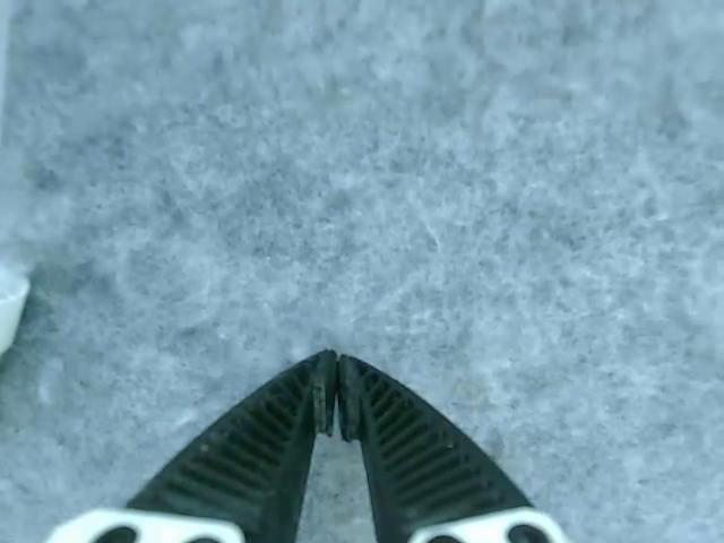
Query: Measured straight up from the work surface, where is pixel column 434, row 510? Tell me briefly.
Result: It's 4.6 centimetres up.
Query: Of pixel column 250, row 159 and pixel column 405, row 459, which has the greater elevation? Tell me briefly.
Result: Pixel column 405, row 459 is higher.
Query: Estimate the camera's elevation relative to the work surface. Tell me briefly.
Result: The camera is at 11.5 centimetres.
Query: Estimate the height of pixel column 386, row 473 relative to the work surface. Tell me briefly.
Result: Its height is 3.7 centimetres.
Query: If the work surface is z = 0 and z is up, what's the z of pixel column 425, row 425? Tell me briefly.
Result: Its height is 2.4 centimetres.
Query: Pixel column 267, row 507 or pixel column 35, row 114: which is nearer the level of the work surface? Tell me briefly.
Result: Pixel column 35, row 114 is lower.
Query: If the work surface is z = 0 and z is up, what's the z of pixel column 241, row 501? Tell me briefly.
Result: It's 4.8 centimetres up.
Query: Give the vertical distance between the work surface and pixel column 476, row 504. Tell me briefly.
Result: Its height is 4.4 centimetres.
